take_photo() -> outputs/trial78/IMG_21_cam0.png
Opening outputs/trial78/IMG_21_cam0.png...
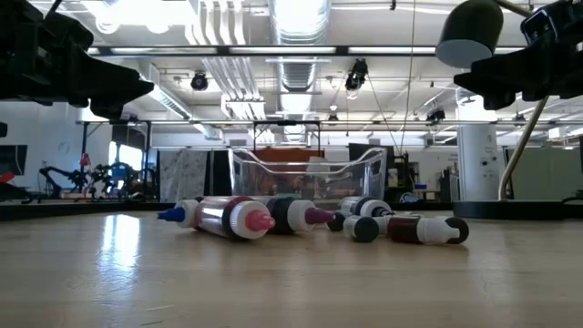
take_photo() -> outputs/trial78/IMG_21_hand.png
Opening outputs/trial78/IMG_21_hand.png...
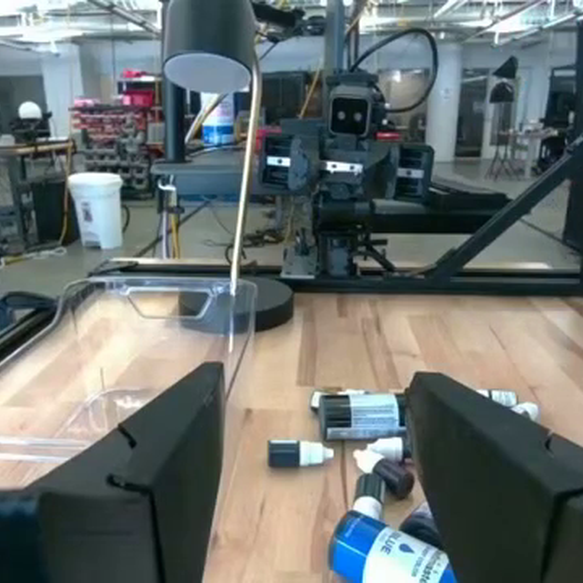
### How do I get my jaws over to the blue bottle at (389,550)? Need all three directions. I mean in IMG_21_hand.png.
Right by 4.8 cm; down by 15.4 cm; forward by 10.7 cm

